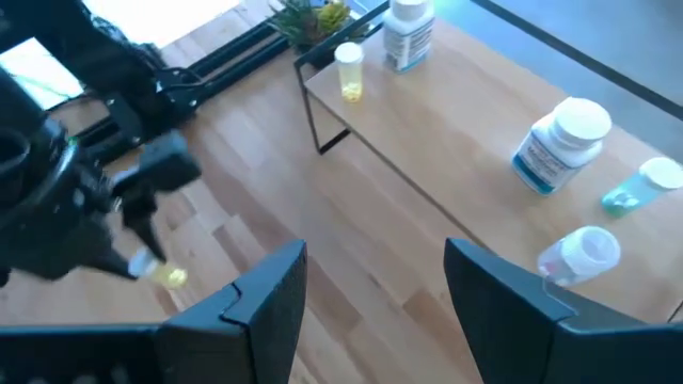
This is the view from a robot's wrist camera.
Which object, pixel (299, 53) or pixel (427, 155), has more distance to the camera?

pixel (299, 53)

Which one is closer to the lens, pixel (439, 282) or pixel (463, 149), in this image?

pixel (463, 149)

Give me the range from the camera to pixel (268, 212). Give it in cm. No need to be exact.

50

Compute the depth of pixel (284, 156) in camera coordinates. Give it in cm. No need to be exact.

54

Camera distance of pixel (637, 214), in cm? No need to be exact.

31

